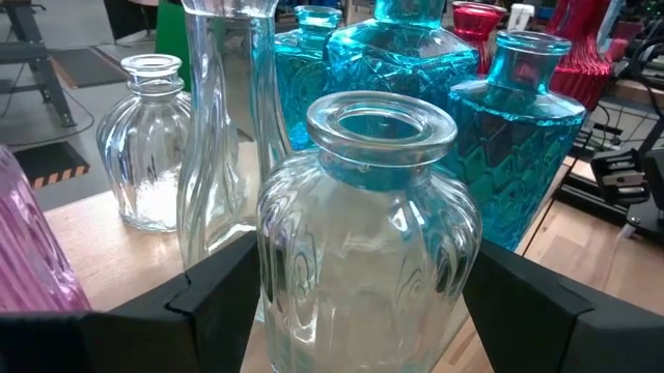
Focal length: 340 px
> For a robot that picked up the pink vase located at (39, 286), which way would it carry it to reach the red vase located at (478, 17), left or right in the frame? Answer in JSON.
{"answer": "right"}
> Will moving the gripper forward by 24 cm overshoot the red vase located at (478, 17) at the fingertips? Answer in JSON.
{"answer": true}
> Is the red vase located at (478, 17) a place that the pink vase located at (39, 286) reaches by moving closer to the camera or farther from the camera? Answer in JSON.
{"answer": "farther"}
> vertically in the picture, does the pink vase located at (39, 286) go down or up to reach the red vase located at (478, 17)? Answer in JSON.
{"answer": "up"}
